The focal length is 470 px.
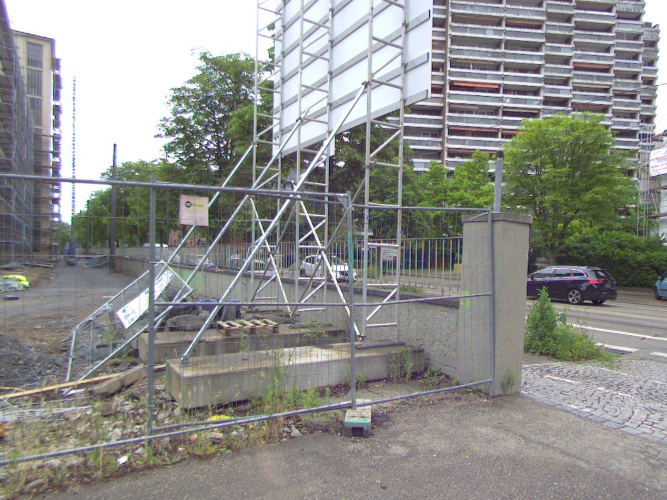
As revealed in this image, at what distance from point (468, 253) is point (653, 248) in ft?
93.3

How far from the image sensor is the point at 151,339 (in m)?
6.12

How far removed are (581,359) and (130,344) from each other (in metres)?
6.98

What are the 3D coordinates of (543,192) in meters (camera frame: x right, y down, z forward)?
(11.42, -3.01, 24.97)

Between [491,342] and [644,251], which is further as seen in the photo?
[644,251]

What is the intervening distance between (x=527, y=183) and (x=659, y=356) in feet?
68.4

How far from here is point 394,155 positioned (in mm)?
6168

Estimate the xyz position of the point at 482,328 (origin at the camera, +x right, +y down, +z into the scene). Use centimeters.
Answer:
(165, 83, 508)

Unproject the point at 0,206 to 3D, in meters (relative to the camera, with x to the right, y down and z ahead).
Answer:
(-31.48, -3.93, 46.43)

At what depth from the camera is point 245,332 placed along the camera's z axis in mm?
6818

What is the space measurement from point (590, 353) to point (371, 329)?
414cm

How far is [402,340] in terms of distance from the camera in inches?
248

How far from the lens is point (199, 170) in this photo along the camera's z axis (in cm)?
2578

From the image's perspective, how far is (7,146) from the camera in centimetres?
4437

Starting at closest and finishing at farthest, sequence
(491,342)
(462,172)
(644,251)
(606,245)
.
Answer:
(491,342)
(644,251)
(606,245)
(462,172)

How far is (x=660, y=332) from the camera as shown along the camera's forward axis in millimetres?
10591

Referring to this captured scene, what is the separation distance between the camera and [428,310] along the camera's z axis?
598 cm

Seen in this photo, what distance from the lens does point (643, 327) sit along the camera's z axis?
11.2 m

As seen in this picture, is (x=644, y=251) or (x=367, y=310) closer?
(x=367, y=310)

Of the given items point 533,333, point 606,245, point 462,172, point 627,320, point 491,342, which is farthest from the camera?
point 462,172

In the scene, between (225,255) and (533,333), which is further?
(225,255)

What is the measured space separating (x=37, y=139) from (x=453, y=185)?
5541 centimetres

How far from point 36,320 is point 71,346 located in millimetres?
3088
